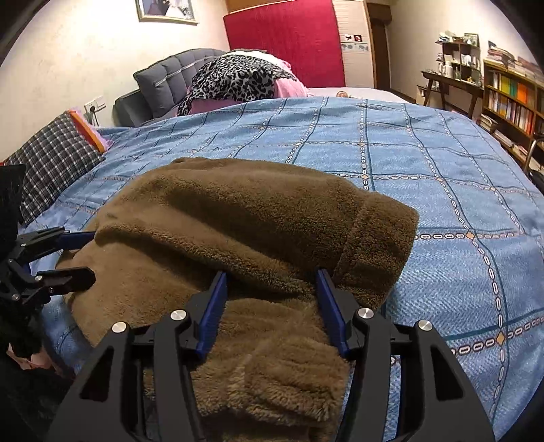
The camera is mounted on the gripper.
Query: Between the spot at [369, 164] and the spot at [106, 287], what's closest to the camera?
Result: The spot at [106, 287] is closer.
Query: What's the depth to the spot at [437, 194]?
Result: Looks like 22.3 centimetres.
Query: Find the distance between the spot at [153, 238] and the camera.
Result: About 12.9 centimetres from the camera.
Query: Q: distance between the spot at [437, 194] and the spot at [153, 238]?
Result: ~33.5 centimetres
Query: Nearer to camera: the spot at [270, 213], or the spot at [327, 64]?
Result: That would be the spot at [270, 213].
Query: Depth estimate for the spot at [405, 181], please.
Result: 25.9 centimetres from the camera.
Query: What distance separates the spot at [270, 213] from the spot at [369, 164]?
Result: roughly 26.9 centimetres
